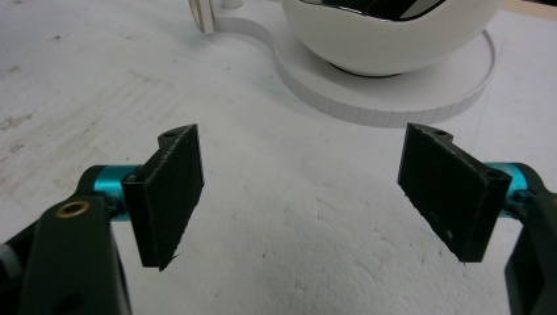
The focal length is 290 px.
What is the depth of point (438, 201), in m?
0.09
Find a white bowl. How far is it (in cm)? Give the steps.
Pixel: (373, 46)
Edge pixels: (298, 38), (474, 38)
Size in pixels = 474 - 298 = 176 px
Real size ≈ 9.9 cm
Distance from the camera = focal length * real size / size in pixels = 290 * 9.9 / 176 = 16.3 cm
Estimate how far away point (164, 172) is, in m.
0.08
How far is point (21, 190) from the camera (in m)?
0.17
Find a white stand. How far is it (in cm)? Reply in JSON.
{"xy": [422, 96], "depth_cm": 18.4}
